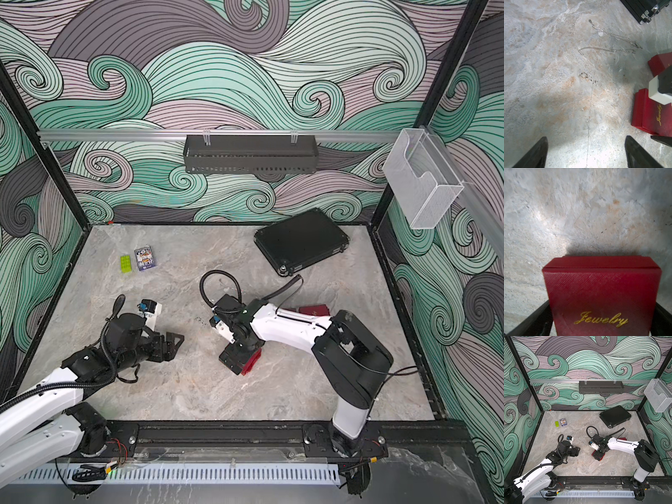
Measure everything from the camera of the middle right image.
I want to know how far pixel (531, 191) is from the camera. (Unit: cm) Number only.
8.8

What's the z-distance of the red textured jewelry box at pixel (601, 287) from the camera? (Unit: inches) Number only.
2.8

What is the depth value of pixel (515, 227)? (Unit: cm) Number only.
10.1

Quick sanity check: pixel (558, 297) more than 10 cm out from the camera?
no

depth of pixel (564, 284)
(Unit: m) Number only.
0.074

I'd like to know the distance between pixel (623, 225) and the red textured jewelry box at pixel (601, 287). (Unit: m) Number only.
0.055

